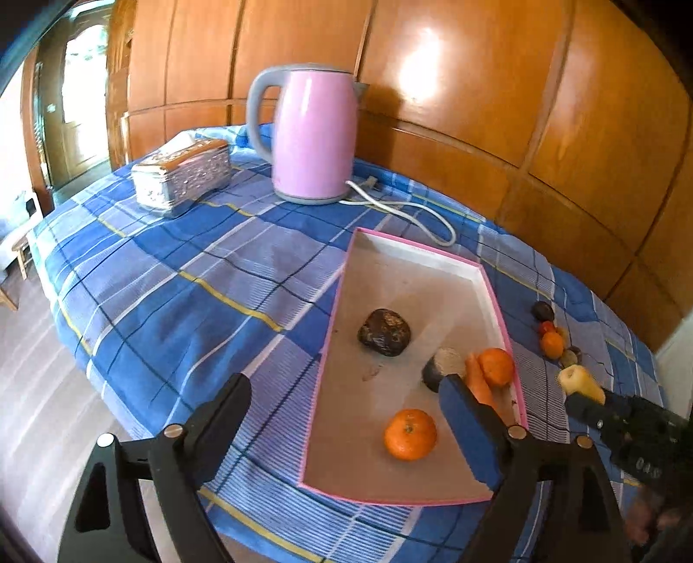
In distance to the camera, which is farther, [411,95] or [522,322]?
[411,95]

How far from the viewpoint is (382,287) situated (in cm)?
30.8

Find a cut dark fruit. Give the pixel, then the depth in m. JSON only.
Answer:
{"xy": [441, 366], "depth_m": 0.212}

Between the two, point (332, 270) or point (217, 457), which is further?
point (332, 270)

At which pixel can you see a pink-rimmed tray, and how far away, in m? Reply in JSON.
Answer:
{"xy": [485, 287], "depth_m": 0.310}

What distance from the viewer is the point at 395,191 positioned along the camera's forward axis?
0.55m

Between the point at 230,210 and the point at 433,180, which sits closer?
the point at 230,210

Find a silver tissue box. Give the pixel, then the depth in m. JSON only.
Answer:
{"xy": [182, 175], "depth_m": 0.340}

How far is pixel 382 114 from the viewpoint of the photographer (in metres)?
0.46

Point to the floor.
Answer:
[39,411]

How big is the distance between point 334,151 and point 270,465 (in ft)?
1.40

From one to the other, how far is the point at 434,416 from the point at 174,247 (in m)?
0.37

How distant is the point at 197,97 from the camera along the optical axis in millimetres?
563

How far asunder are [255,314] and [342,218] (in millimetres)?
237

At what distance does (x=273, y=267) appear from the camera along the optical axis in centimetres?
30.6

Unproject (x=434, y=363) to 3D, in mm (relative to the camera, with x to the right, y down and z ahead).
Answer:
(77, 53, 215)

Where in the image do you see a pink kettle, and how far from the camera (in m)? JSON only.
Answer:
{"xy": [310, 134], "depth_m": 0.353}

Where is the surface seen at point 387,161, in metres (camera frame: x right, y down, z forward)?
(0.097, -0.309, 0.524)

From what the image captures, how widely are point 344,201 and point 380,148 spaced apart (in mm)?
181

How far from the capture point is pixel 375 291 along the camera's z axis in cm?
30.1

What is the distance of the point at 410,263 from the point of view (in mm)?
352

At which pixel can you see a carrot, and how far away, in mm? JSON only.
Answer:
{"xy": [478, 381], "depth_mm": 213}

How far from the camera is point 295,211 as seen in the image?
0.41 meters
